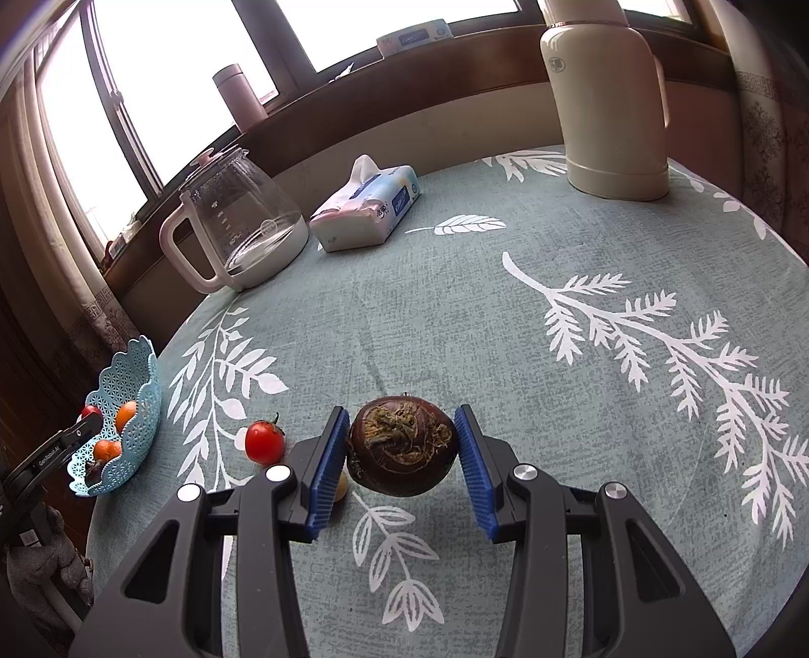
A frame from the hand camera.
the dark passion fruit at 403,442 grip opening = 3.9 cm
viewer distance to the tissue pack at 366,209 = 30.6 cm
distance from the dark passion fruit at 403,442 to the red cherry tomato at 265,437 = 11.0 cm
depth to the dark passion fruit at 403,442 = 10.1 cm
